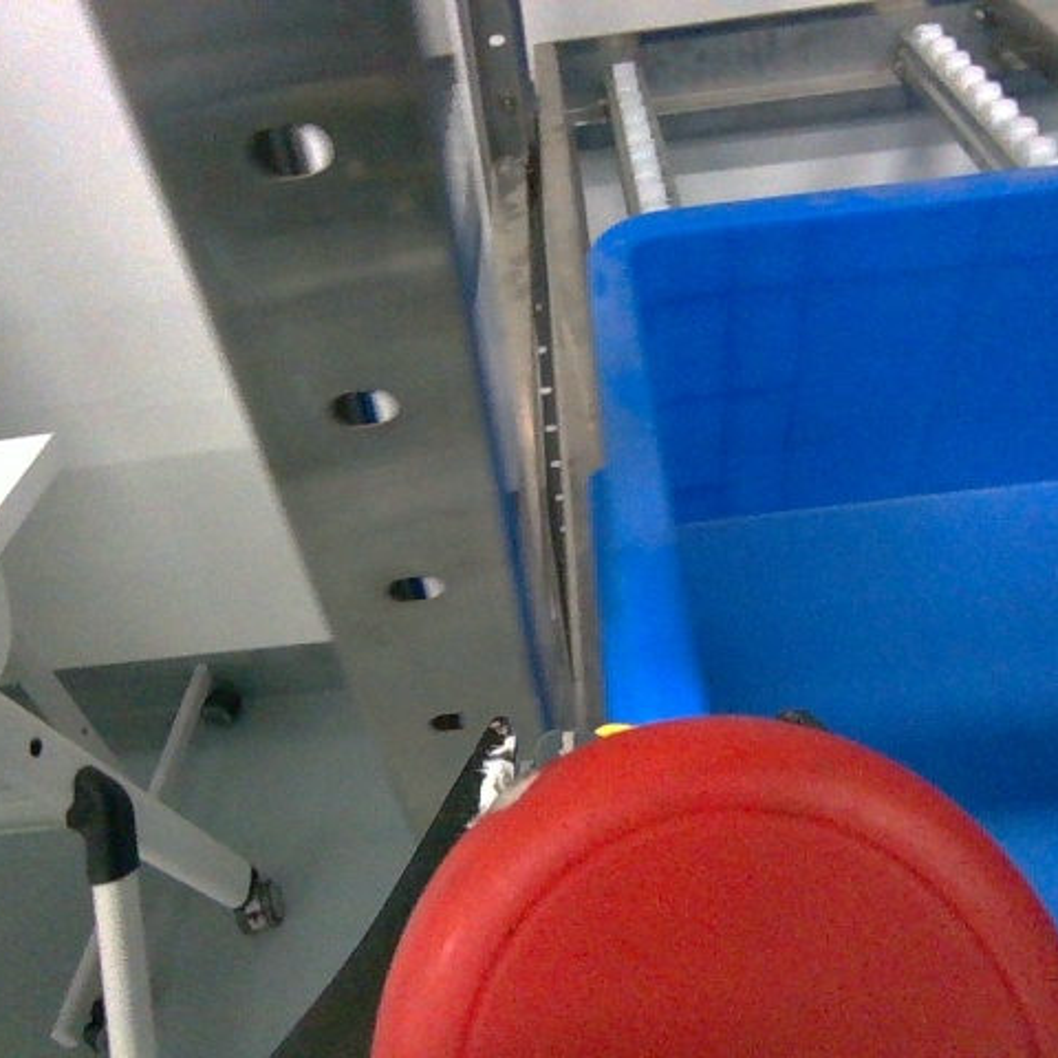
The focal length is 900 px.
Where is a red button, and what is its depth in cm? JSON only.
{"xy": [717, 902], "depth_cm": 6.5}
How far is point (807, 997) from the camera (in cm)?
6.2
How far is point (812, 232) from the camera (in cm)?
31.4
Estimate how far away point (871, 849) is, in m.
0.068
